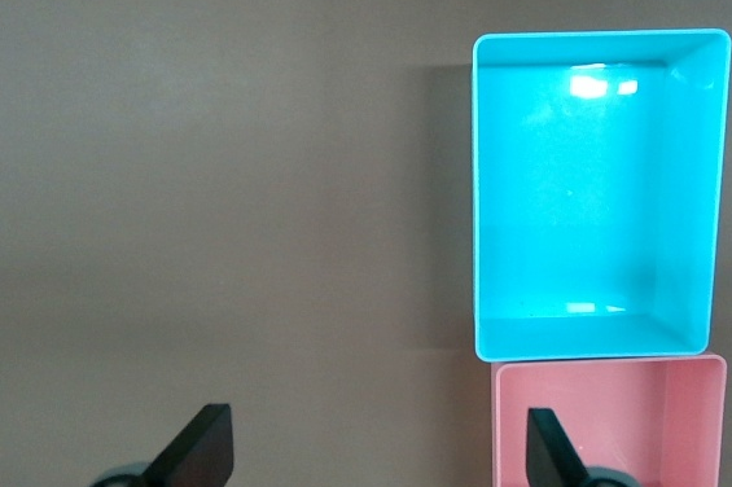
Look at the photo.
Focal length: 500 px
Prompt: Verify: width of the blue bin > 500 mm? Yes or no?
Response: no

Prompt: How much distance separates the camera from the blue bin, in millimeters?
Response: 568 mm

